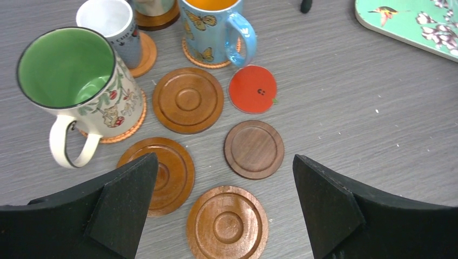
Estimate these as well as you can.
Q1. What is the forward (approach-axis) distance from the jaw tips to the coaster at (228, 224) in centimeters? Digits only.
A1. 2.2

Q2. What is the forward (approach-axis) distance from the jaw tips to the cup at (76, 82) in centimeters? Digits only.
A2. 18.2

Q3. In which direction and by how much should the end effector translate sideways to align with the coaster at (228, 224) in centimeters?
A3. right by 0.2

Q4. The cup at (76, 82): left or right of the hand?
A4. left

